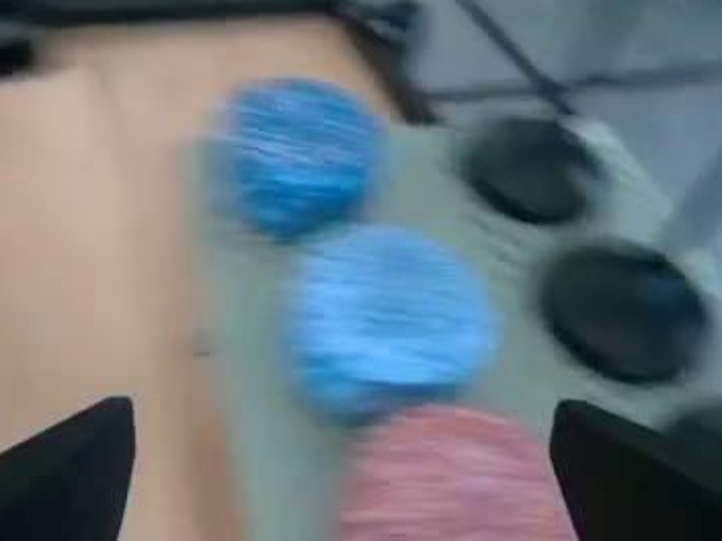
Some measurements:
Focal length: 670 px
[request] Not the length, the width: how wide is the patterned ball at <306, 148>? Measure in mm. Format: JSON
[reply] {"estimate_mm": 55}
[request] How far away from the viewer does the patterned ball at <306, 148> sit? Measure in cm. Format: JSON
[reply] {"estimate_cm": 23.2}
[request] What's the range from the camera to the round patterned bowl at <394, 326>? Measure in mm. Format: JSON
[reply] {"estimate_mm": 192}
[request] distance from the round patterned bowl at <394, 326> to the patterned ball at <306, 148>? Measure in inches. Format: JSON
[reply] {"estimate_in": 3.0}
